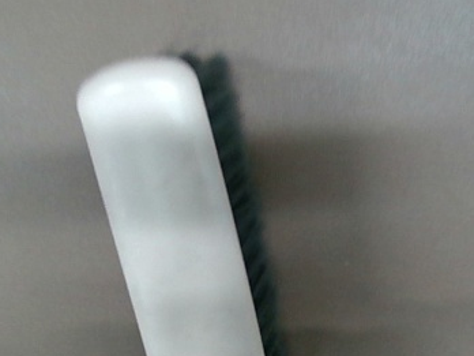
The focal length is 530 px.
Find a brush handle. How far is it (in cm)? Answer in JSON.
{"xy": [142, 111], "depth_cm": 15.6}
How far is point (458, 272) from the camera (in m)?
0.198
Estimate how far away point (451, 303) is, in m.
0.201
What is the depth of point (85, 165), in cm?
20.6
